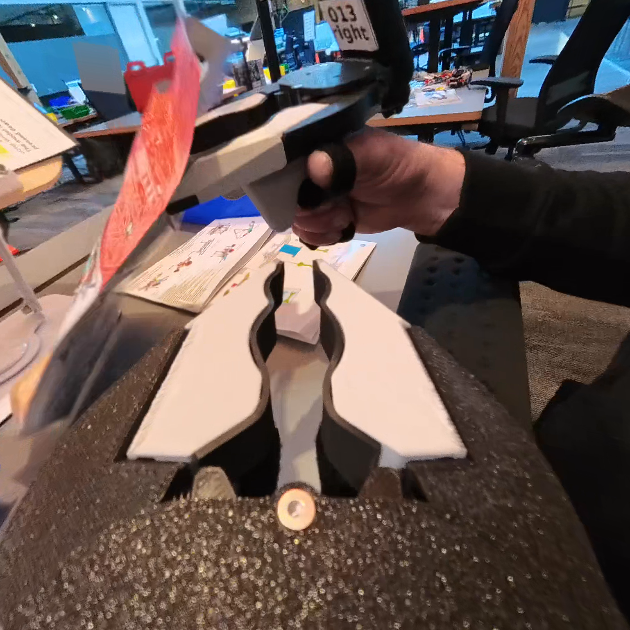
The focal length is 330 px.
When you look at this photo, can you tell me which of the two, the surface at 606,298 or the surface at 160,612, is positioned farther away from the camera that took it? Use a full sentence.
When the surface at 606,298 and the surface at 160,612 are compared by camera distance, the farther is the surface at 606,298.
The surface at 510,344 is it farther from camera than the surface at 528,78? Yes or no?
no
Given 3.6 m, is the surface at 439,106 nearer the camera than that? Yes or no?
yes
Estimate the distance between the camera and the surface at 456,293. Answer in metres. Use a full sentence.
The estimated depth of the surface at 456,293 from the camera is 0.31 m.
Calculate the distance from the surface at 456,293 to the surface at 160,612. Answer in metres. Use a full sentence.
As the crow flies, the surface at 456,293 to the surface at 160,612 is 0.31 m.
